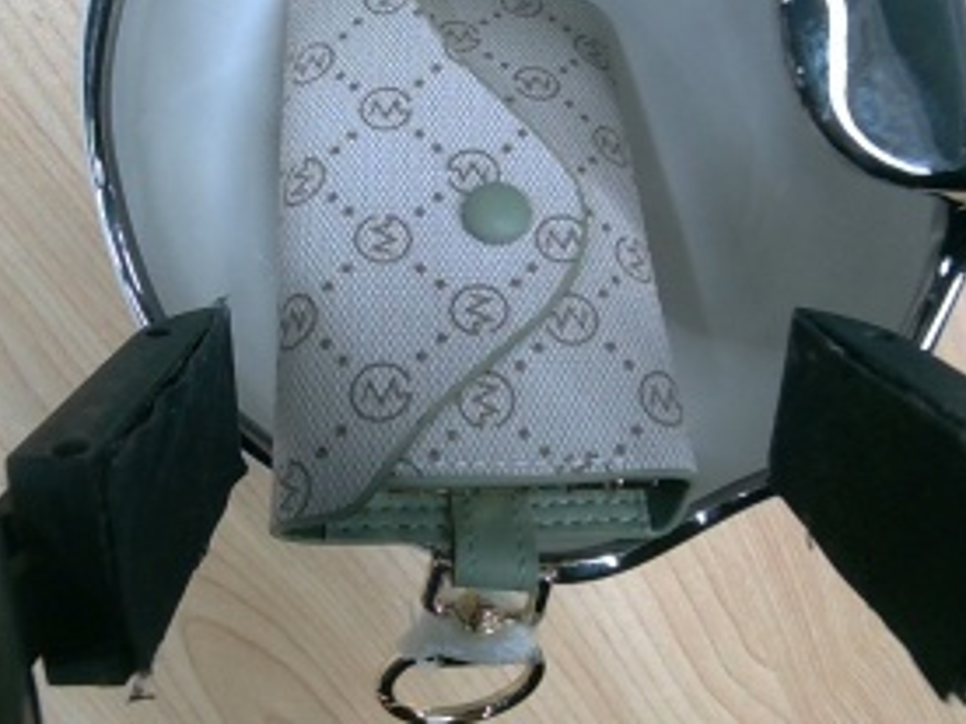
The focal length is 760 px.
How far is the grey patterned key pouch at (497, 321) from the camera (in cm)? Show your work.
True span ≈ 5.8 cm
Edges: (281, 321), (659, 321)
Span in pixels = 659 - 281 = 378 px
Depth = focal length * true span / span in pixels = 760 * 5.8 / 378 = 11.7 cm
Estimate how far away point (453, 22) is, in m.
0.141
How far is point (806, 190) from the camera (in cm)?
12.9
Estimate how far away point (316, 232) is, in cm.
11.5
